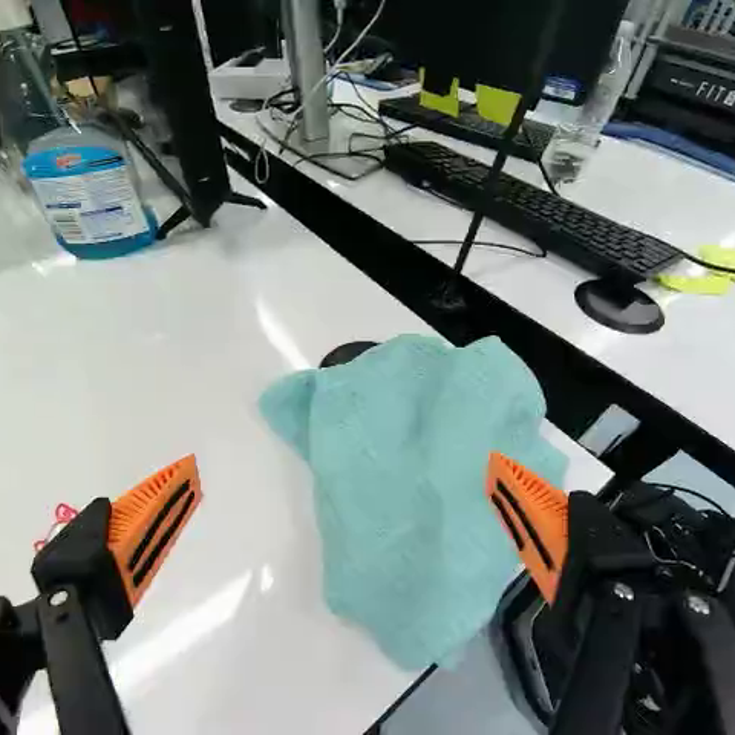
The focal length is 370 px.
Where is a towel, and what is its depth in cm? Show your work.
Pixel: (395, 429)
Edge pixels: (383, 343), (478, 630)
Size in pixels = √((478 − 383)² + (630 − 343)²) = 302 px
Physical size ≈ 20.8 cm
Depth = focal length × physical size / size in pixels = 370 × 20.8 / 302 = 25.5 cm
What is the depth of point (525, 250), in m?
0.461
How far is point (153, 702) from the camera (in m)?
0.189
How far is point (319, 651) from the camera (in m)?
0.205
